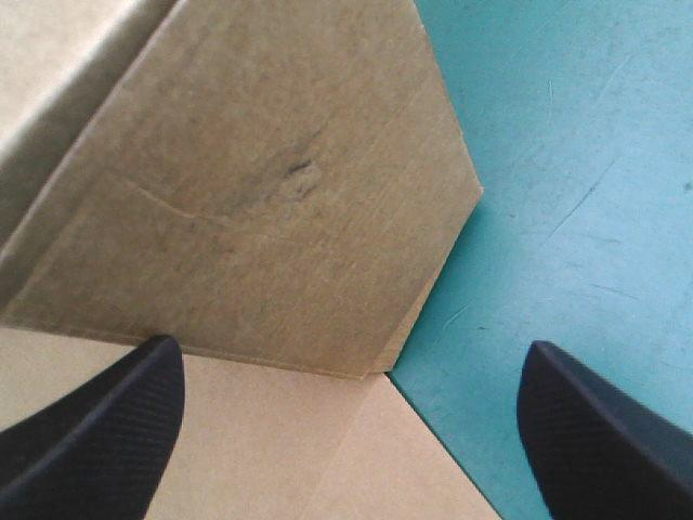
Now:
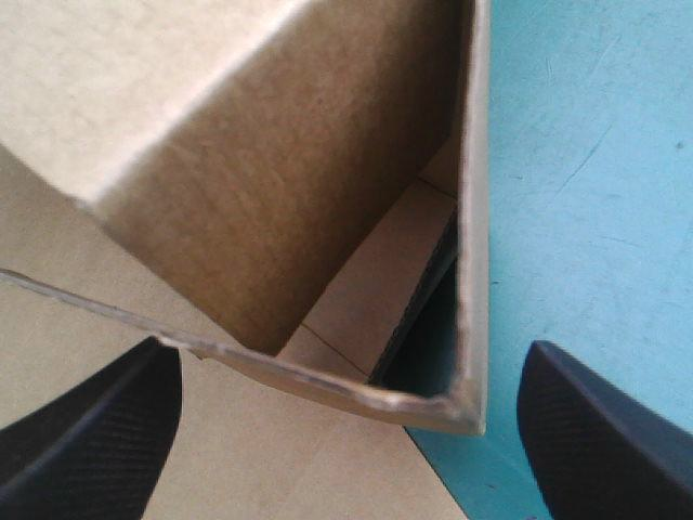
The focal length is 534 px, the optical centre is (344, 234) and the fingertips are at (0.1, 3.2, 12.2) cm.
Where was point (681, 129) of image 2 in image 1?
[690, 167]
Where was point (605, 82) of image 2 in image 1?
[611, 110]
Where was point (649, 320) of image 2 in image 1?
[638, 379]
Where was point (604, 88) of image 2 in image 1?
[610, 116]
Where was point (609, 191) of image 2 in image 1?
[606, 235]
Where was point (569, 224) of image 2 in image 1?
[561, 270]
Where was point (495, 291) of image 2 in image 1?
[482, 337]
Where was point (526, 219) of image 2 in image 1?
[517, 262]
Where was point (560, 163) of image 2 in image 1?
[556, 200]
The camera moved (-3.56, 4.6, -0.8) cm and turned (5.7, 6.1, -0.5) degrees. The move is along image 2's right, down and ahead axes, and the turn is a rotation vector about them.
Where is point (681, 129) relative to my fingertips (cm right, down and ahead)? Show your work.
Match in image 1: (690, 167)
Lens distortion: small
With the camera's turn undone = (690, 167) rotated by (-5.7, -6.1, 0.5) degrees = (612, 225)
Shift in y = 225 - 129 = 96 px
Pixels from centre = 225 - 234 = -9 px
Depth = (focal length · move down - pixels from centre · move ahead) / shift = (534 · 4.6 - (-9) · (-0.8)) / 96 = (2456.4 - 7.2) / 96 = 2449.2 / 96 = 25.5 cm
Right of the camera ≈ 15.9 cm
Down from the camera ≈ -5.0 cm
From the fingertips = (right, down, depth) - fingertips = (15.9, -5.0, 25.5) - (0.1, 3.2, 12.2) = (15.8, -8.2, 13.3) cm
Would closing now pinch that exact spot? no
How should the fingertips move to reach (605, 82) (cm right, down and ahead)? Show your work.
Match in image 1: (611, 110)
Lens distortion: small
With the camera's turn undone = (611, 110) rotated by (-5.7, -6.1, 0.5) degrees = (540, 171)
Shift in y = 171 - 82 = 89 px
Pixels from centre = 171 - 234 = -63 px
Depth = (focal length · move down - pixels from centre · move ahead) / shift = (534 · 4.6 - (-63) · (-0.8)) / 89 = (2456.4 - 50.4) / 89 = 2406 / 89 = 27.0 cm
Right of the camera ≈ 13.1 cm
Down from the camera ≈ -7.6 cm
From the fingertips = (right, down, depth) - fingertips = (13.1, -7.6, 27.0) - (0.1, 3.2, 12.2) = (13.0, -10.8, 14.8) cm
Would closing now pinch that exact spot? no
